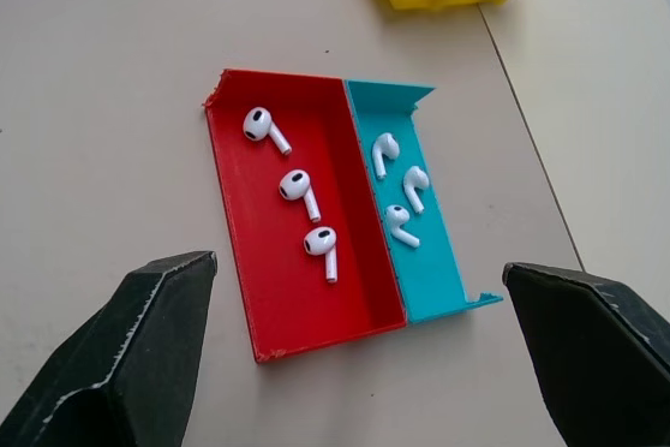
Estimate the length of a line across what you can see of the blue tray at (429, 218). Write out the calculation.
Physical size ≈ 14.7 cm
Endpoints: (393, 83), (454, 311)
Apparent size = √((454 − 393)² + (311 − 83)²) = 236 px
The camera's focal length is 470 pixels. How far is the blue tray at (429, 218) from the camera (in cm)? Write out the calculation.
Distance from the camera = focal length × physical size ÷ apparent size = 470 × 14.7 ÷ 236 = 29.3 cm
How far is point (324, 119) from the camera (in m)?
0.284
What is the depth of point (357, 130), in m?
0.264
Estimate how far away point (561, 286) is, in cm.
8.1
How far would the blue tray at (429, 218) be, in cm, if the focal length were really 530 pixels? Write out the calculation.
Distance from the camera = focal length × physical size ÷ apparent size = 530 × 14.7 ÷ 236 = 33.0 cm
